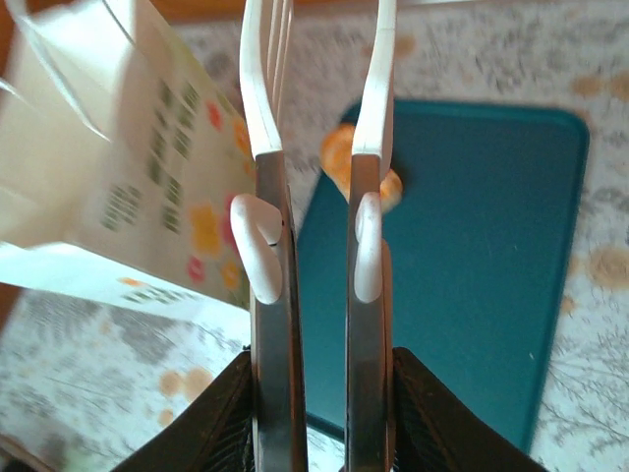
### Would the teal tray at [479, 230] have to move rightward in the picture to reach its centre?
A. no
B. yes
A

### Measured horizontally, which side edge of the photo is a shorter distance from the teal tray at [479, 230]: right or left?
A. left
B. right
B

